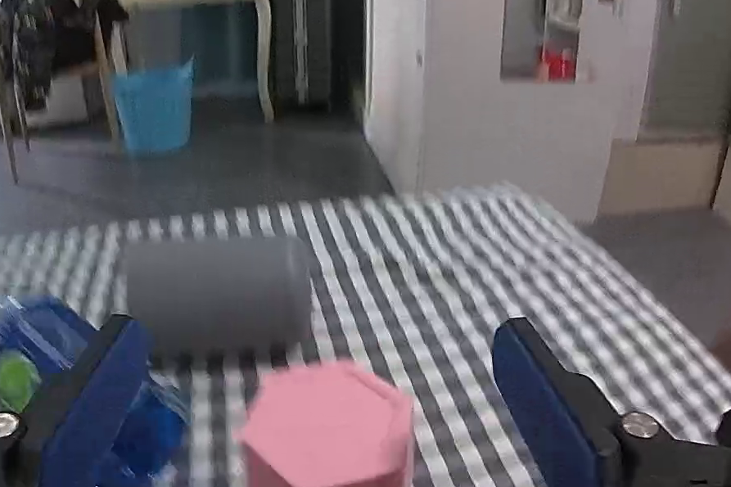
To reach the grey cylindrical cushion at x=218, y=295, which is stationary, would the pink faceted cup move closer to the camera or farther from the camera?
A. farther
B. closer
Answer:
A
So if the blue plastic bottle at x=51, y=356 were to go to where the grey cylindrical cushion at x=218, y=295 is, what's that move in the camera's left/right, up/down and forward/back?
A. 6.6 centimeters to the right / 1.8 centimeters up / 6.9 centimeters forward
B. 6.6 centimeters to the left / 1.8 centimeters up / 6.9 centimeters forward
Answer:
A
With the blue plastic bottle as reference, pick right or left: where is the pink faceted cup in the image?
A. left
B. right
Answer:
B
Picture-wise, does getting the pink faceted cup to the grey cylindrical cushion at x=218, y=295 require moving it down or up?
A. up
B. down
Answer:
A
